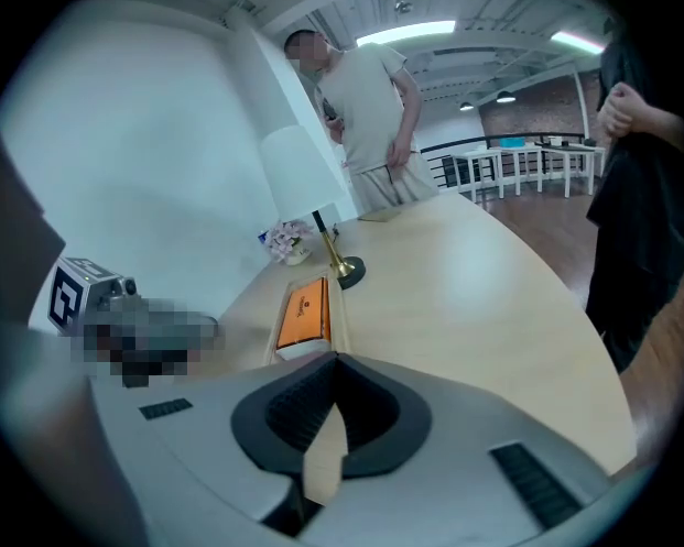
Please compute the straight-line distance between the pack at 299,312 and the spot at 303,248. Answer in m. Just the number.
0.417
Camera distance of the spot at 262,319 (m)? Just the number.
0.443
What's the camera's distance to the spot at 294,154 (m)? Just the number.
0.267
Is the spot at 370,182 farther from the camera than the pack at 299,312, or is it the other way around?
spot at 370,182
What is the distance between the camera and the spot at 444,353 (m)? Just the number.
0.199
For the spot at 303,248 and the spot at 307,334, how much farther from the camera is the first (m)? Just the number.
0.424
